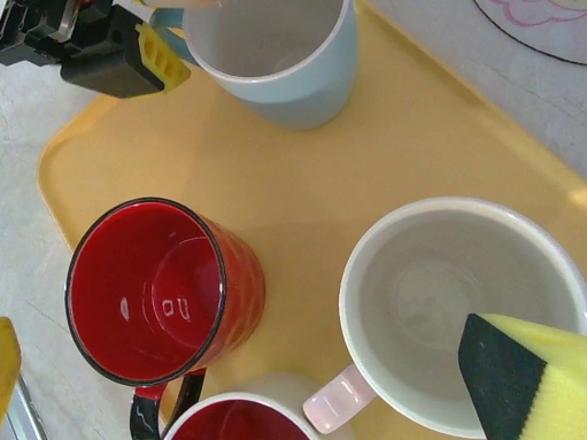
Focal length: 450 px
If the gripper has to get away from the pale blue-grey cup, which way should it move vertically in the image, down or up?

down

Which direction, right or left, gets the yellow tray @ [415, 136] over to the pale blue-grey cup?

left

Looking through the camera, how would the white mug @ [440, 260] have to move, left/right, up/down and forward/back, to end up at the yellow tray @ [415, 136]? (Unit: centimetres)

left by 0.1 centimeters; up by 7.0 centimeters; forward by 3.2 centimeters

